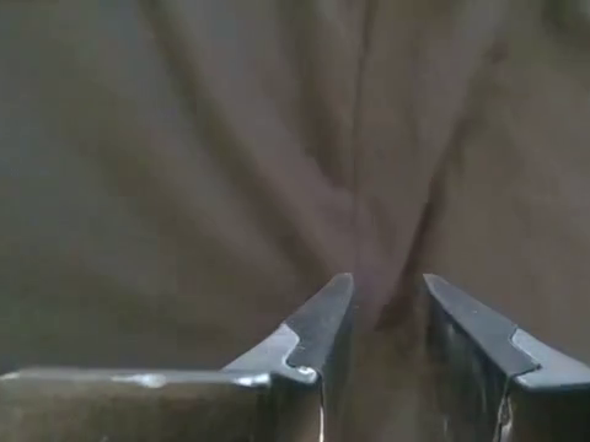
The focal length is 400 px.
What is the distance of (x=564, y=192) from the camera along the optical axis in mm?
138

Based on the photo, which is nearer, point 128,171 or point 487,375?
point 487,375

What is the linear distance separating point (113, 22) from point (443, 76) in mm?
114

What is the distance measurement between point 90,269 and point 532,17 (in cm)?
18.1

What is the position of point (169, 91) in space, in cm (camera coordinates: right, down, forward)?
(-4.2, -4.3, 13.8)

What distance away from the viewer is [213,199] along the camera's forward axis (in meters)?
0.136

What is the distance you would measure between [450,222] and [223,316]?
0.278ft

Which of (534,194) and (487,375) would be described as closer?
(487,375)

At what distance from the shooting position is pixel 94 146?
0.138 m

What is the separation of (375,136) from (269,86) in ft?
0.133

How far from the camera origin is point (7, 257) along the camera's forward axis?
0.136 meters

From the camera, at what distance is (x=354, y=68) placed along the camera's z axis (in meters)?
0.138

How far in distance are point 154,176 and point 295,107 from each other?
52 millimetres

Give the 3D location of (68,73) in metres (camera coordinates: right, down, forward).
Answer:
(-0.074, -0.049, 0.139)

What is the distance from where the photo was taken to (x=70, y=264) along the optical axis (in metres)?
0.136

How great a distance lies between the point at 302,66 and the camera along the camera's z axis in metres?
0.138

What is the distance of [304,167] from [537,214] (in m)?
0.087

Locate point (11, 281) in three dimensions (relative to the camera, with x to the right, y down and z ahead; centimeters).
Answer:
(-8.9, 1.9, 13.5)

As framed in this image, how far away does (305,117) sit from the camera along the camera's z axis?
139 mm

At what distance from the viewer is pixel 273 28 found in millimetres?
138
